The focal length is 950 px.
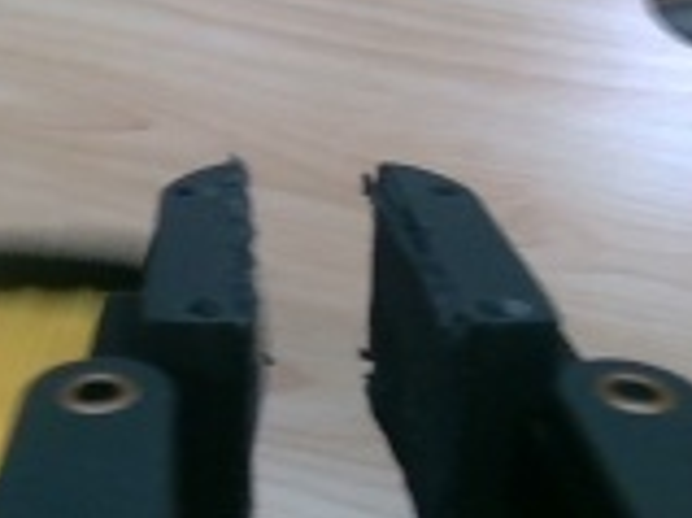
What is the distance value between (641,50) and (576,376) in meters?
0.23

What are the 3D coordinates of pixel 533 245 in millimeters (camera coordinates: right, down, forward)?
(45, -4, 239)

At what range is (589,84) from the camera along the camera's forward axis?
274 millimetres

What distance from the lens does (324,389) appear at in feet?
0.70

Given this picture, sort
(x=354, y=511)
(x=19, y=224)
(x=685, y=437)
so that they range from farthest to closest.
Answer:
(x=19, y=224) → (x=354, y=511) → (x=685, y=437)

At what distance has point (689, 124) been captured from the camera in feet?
0.87

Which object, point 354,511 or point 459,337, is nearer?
point 459,337

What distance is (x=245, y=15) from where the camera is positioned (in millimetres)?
293

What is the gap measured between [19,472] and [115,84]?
0.742 ft

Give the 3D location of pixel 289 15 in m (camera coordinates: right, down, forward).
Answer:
(-0.018, -0.077, 0.293)

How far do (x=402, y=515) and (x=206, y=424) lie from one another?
0.13m

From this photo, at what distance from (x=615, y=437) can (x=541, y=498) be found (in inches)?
0.45

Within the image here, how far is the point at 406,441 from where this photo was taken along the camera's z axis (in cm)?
9.2

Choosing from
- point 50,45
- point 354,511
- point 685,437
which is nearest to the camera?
point 685,437

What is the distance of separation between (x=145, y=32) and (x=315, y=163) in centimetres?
7.8

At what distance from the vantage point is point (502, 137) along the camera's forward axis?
0.858ft

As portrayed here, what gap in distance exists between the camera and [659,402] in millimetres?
74

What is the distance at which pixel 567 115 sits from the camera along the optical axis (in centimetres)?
26.7

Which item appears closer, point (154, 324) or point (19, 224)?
point (154, 324)

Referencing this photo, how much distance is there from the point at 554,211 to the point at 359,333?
62mm

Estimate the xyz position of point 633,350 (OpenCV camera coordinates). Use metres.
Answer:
(0.063, 0.020, 0.222)

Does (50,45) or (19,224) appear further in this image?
(50,45)

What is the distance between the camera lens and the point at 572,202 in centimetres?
24.8
